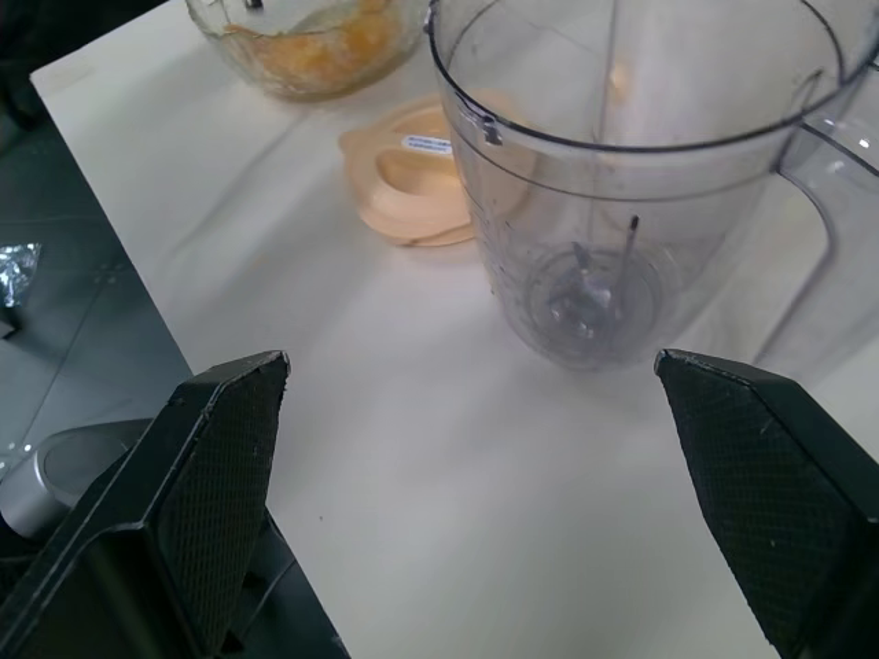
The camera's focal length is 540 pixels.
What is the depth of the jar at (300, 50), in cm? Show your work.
Actual span ≈ 15.5 cm
Opposite edges: (219, 50), (411, 50)
Span in pixels = 411 - 219 = 192 px
Depth = focal length · actual span / span in pixels = 540 · 15.5 / 192 = 43.6 cm
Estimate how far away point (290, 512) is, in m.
0.284
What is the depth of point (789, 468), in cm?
6.5
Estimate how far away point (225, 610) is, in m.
0.070
